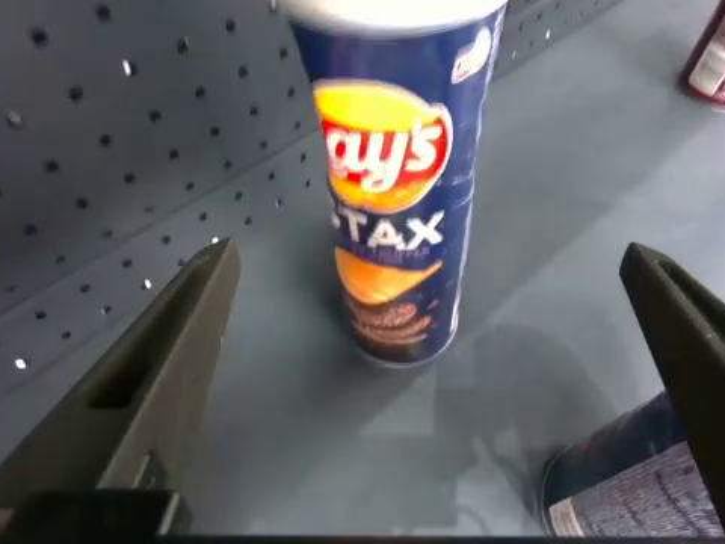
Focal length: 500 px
sensor-to-surface at (505, 472) distance = 0.245 meters
sensor-to-surface at (385, 191) distance = 0.175 meters
sensor-to-surface at (654, 132) distance = 0.389 meters
sensor-to-surface at (317, 370) distance = 0.290 meters
sensor-to-surface at (455, 216) distance = 0.196 meters
